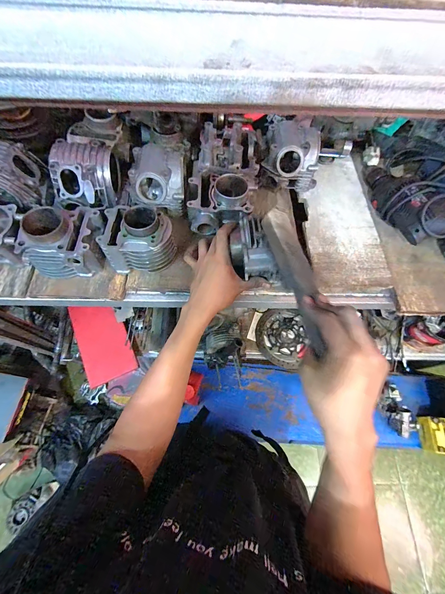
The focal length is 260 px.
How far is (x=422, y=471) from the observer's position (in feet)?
4.17

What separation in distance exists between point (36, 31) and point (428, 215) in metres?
0.59

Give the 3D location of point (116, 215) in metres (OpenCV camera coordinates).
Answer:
(-0.187, -0.143, 0.461)

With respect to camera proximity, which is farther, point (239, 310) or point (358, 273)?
point (239, 310)

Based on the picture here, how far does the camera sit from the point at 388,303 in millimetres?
516

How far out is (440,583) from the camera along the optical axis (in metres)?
1.10

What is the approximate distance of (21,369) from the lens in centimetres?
135.7

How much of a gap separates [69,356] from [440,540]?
5.837ft

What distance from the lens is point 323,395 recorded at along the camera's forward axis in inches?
10.96

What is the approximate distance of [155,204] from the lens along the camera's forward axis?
0.51 m

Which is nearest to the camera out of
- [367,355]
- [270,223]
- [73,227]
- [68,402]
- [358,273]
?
[367,355]

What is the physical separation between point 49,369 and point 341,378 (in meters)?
1.05

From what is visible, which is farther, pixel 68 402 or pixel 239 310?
pixel 68 402

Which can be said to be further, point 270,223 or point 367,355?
point 270,223

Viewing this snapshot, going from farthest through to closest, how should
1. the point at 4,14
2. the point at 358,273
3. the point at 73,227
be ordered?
the point at 358,273, the point at 73,227, the point at 4,14

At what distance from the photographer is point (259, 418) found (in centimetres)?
95.7

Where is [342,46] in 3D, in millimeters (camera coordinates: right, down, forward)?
(64, -133, 139)

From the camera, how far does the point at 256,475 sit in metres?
0.44

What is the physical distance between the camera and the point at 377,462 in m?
1.28

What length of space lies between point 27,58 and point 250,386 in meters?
0.99

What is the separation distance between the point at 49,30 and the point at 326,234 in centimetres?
52.3

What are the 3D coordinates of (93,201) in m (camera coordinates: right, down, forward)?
(-0.246, -0.180, 0.496)

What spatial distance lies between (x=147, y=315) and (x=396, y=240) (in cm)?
82.4
